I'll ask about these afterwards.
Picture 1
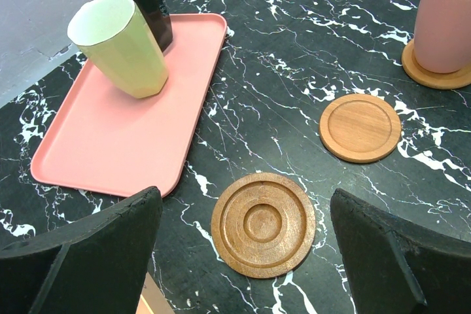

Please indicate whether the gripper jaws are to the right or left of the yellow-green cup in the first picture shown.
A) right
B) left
A)
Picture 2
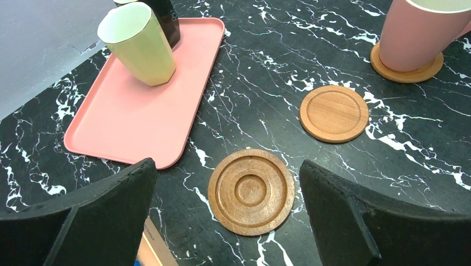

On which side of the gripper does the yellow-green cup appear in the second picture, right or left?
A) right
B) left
B)
